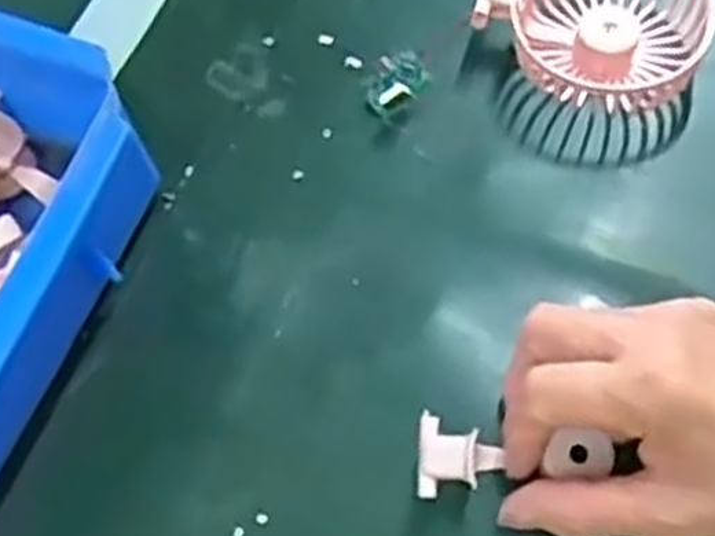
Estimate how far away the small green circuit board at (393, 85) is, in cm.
48.1
